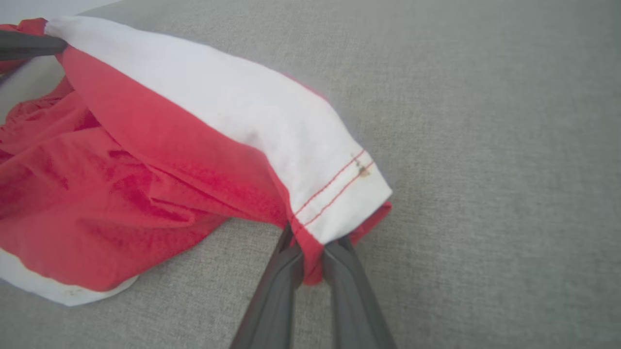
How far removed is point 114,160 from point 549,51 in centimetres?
24.0

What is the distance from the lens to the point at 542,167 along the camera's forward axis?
9.9 cm

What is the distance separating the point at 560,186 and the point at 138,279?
198 mm

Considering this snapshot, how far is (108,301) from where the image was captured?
0.120 m

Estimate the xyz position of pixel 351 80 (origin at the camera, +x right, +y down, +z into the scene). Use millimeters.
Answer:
(23, -65, 139)

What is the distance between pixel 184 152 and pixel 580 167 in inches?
6.71

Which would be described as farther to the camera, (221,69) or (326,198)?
(221,69)

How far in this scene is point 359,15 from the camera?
0.166 m

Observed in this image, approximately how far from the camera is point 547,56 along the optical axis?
12.1 centimetres

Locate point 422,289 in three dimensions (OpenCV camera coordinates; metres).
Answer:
(0.043, 0.038, 0.092)

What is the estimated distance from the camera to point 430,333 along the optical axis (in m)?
0.086

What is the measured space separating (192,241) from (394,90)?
0.132m

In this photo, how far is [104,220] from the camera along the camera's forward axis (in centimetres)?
10.8

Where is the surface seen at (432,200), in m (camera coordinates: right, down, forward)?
(0.052, 0.004, 0.103)

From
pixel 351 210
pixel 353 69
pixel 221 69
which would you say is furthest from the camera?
pixel 353 69

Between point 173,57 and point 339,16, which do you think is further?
point 339,16

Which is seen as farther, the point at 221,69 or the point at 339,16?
the point at 339,16

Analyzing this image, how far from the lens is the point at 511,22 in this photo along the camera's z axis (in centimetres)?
13.6

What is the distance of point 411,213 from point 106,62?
0.190 m

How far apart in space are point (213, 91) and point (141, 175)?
59 millimetres

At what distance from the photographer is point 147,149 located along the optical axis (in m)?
0.109

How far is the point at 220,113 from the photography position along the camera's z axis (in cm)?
9.9

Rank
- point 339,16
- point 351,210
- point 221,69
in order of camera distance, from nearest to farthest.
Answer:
point 351,210 → point 221,69 → point 339,16
